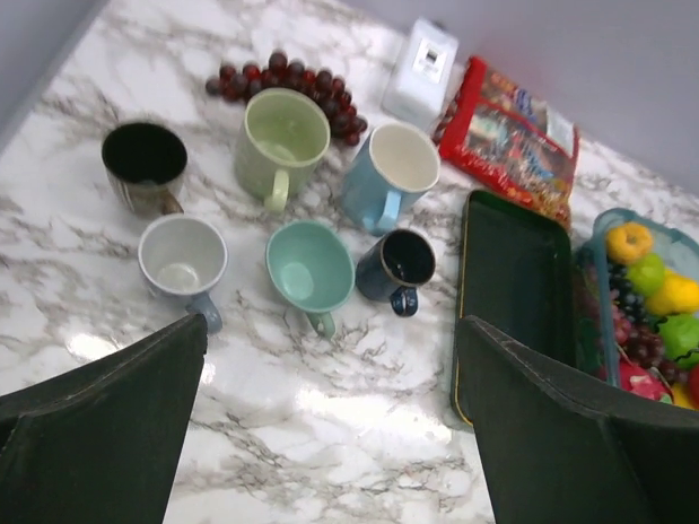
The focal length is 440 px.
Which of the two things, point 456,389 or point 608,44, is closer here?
point 456,389

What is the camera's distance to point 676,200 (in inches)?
32.92

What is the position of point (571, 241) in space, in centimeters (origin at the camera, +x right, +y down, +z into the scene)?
(34.2, -3.2, 67.6)

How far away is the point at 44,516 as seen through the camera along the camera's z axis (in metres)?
0.072

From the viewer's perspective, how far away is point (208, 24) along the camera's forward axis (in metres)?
0.558

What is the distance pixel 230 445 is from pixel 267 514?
0.069 meters

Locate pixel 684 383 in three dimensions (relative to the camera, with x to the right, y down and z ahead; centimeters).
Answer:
(44.3, 16.1, 57.5)

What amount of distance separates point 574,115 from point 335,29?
43.7 centimetres

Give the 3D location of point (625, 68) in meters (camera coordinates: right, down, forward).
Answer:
(0.423, -0.297, 0.677)

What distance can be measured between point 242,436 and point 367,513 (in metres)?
0.144

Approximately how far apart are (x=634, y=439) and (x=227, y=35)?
0.625m

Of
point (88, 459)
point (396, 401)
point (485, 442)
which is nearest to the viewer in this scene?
point (88, 459)

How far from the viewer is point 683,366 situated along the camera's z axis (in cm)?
58.6

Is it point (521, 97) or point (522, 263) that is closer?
point (522, 263)

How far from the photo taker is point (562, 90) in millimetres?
730

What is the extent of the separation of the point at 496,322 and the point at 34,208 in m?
0.518

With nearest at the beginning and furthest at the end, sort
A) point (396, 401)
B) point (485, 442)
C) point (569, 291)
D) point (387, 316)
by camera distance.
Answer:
point (485, 442) < point (396, 401) < point (387, 316) < point (569, 291)

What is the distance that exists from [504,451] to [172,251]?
0.371m

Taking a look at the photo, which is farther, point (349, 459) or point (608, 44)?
point (608, 44)

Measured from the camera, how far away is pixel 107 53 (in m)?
0.490

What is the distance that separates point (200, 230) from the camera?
14.97 inches

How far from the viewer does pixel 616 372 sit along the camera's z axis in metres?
0.496

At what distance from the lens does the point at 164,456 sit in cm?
11.5
